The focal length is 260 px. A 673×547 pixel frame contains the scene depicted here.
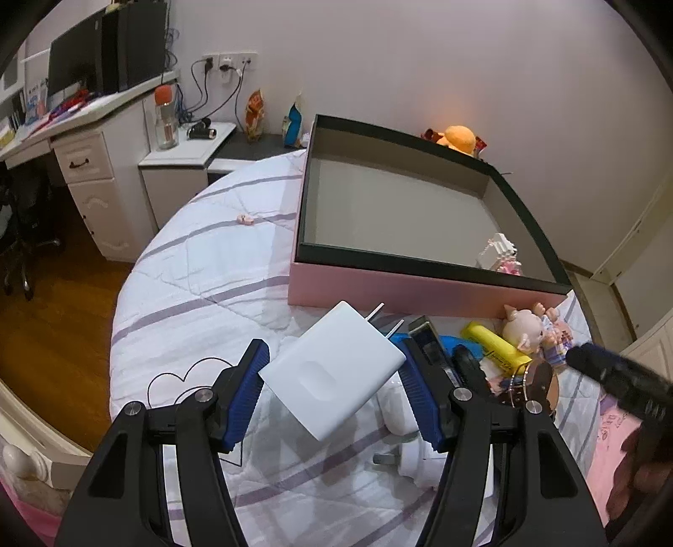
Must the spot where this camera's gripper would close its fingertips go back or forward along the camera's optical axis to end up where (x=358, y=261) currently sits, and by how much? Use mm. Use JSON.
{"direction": "forward", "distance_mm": 19}

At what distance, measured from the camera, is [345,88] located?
87.0cm

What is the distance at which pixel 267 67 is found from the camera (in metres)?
0.782

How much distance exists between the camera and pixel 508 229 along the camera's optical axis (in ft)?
0.956

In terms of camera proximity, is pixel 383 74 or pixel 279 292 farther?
pixel 383 74

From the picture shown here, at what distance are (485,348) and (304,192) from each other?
0.186 m

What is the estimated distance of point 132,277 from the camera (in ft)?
0.546

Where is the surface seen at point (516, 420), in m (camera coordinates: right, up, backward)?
(0.062, -0.048, -0.059)

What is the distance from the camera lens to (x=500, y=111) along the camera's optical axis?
0.847 m

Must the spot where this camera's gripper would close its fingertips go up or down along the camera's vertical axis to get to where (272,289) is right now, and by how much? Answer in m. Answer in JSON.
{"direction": "up", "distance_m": 0.025}

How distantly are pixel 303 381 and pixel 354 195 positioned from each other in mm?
223

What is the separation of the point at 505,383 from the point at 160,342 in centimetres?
24.1

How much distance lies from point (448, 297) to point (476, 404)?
0.397 ft

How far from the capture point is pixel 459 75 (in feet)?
2.480

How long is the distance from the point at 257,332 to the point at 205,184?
85.5cm

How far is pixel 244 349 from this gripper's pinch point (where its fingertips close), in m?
0.059

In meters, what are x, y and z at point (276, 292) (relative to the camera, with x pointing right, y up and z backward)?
(-0.038, -0.012, -0.183)

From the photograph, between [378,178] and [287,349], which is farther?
[378,178]

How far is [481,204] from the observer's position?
338mm

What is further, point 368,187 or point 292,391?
point 368,187

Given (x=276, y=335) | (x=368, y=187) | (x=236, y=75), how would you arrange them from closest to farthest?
(x=276, y=335) → (x=368, y=187) → (x=236, y=75)

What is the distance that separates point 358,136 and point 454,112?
3.219 feet

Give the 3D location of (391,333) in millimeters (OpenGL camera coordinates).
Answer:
(42, -39, -171)

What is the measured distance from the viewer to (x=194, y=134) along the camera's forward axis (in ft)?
2.689

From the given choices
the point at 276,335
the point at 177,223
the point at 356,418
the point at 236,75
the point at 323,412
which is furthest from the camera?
the point at 236,75

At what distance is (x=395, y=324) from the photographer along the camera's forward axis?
0.186 meters

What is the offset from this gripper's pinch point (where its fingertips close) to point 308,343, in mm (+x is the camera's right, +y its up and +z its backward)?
(-9, 8, 29)
